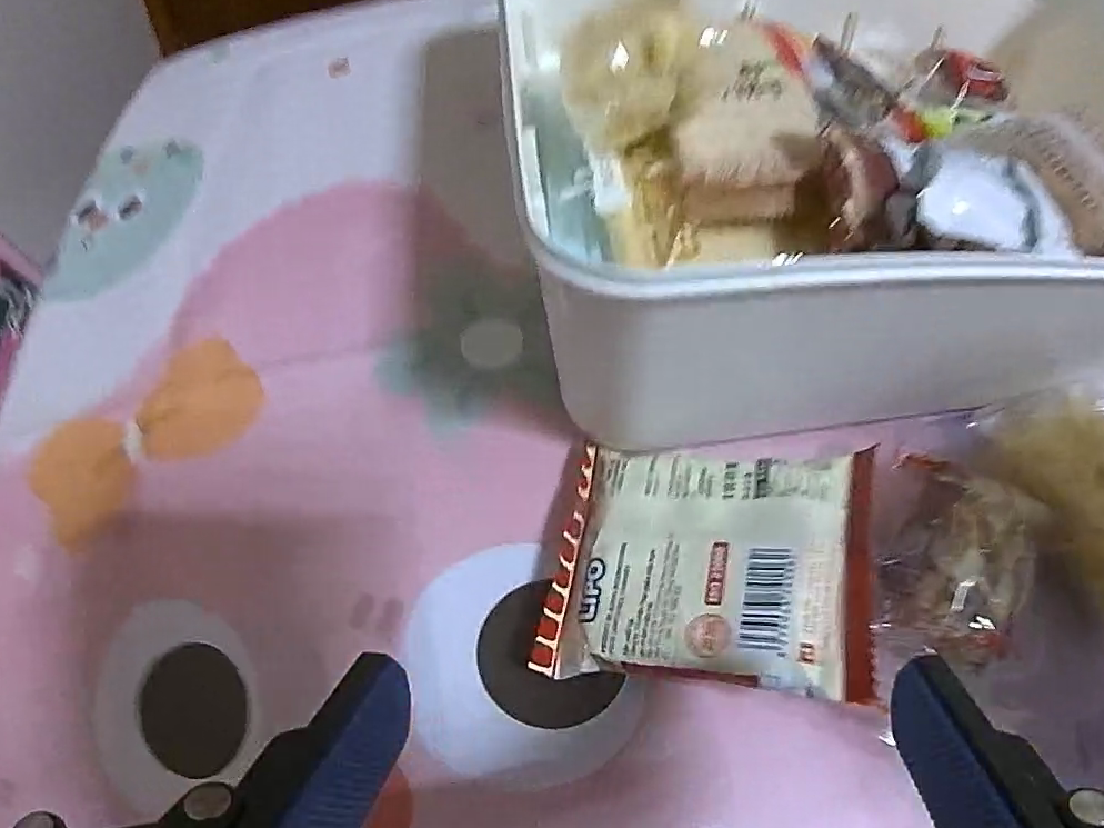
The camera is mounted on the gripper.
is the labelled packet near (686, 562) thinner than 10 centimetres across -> yes
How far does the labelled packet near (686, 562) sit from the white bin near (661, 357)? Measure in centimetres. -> 5.3
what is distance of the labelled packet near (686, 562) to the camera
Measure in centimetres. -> 17.1
